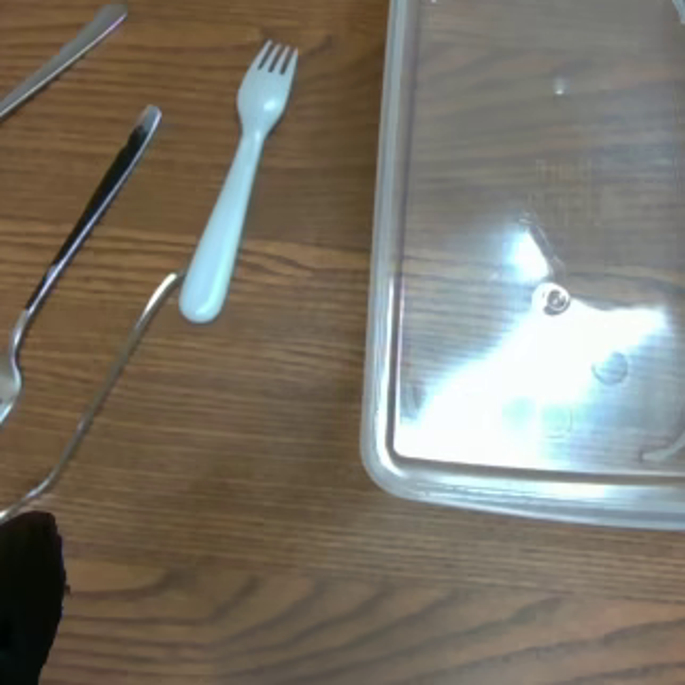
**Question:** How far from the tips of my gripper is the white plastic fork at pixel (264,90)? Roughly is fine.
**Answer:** That's about 32cm.

